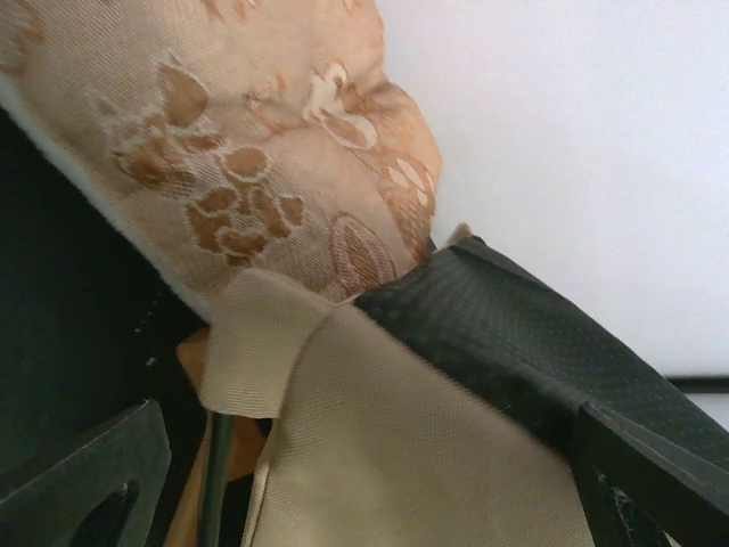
Looking at pixel (254, 124) and pixel (643, 133), the camera sits closer to pixel (254, 124).
Pixel (611, 188) sits deeper in the scene than pixel (67, 430), by 34.6cm.
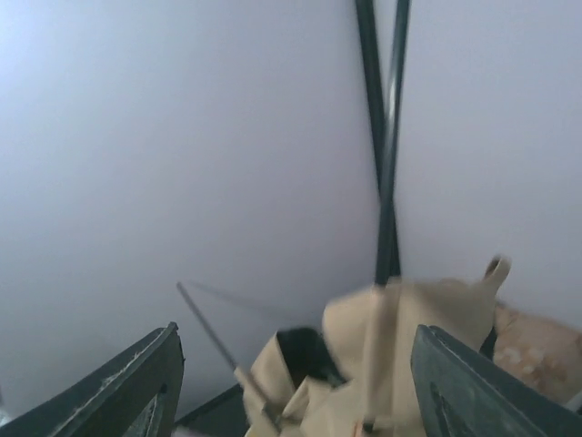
Pixel (215, 410) sits deeper in the scene than pixel (549, 259), by 12.5cm.
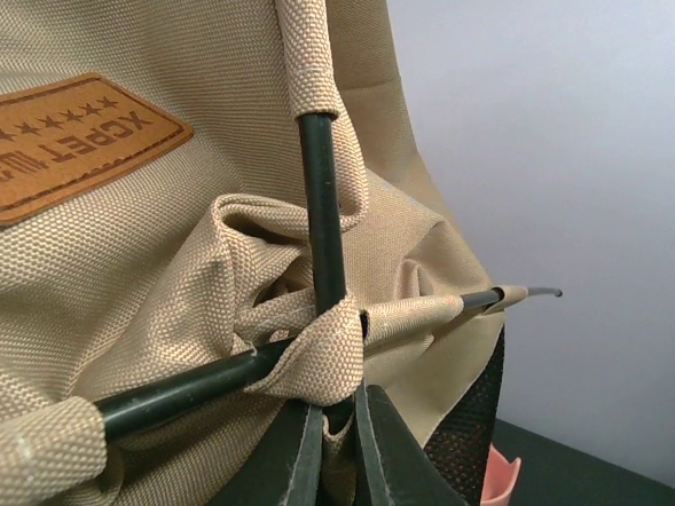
Pixel (526, 393) sits deeper in the scene than pixel (14, 408), by 63.8cm.
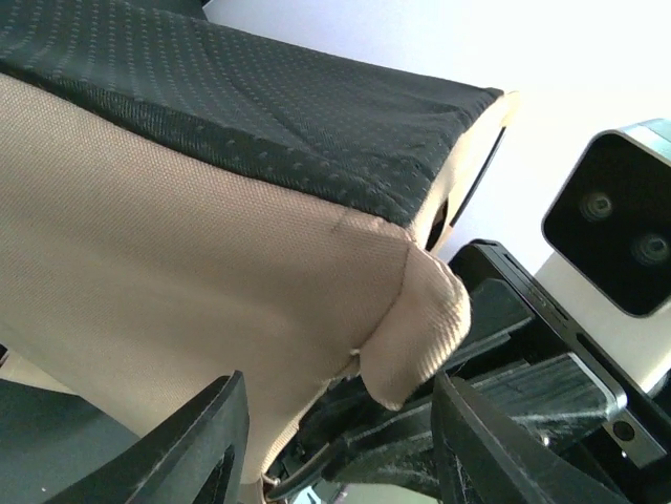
Pixel (644, 390) sits deeper in the scene than pixel (146, 138), by 2.7cm.
